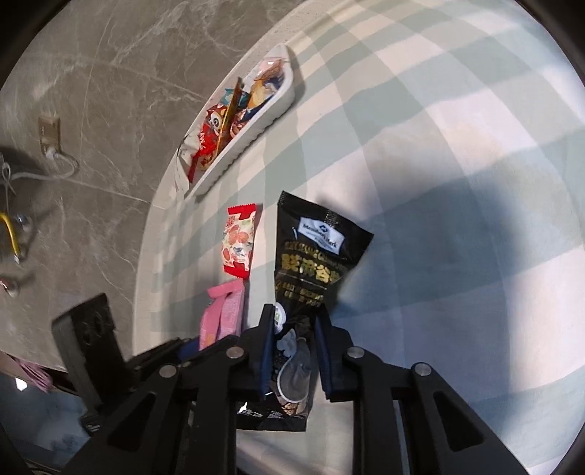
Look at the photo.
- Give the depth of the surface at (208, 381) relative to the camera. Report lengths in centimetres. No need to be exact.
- 6 centimetres.
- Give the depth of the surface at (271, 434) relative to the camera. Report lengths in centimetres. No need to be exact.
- 13 centimetres.
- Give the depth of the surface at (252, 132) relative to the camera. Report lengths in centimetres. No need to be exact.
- 23 centimetres.
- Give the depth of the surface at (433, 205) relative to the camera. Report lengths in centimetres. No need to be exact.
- 9 centimetres.
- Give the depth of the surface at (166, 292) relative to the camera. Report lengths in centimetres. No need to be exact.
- 41 centimetres.
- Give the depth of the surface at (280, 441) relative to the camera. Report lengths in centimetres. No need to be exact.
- 12 centimetres.
